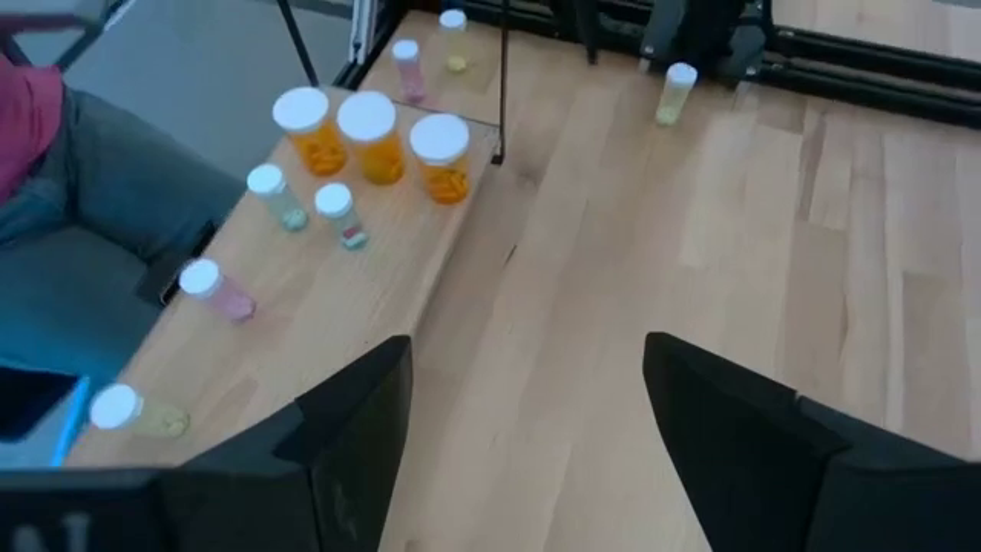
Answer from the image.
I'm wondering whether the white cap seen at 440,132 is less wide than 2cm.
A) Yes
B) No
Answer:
B
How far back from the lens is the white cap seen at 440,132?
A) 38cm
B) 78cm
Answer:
A
